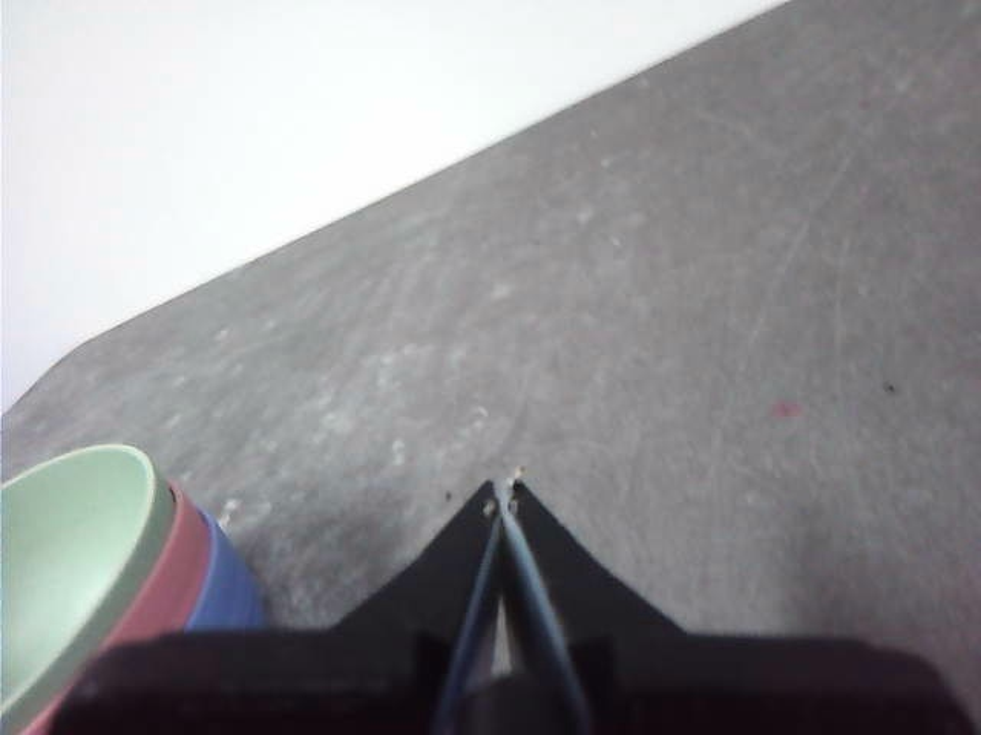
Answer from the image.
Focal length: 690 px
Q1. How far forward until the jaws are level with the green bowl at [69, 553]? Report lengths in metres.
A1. about 0.154 metres

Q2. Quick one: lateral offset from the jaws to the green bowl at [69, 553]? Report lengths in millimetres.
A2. left by 194 millimetres

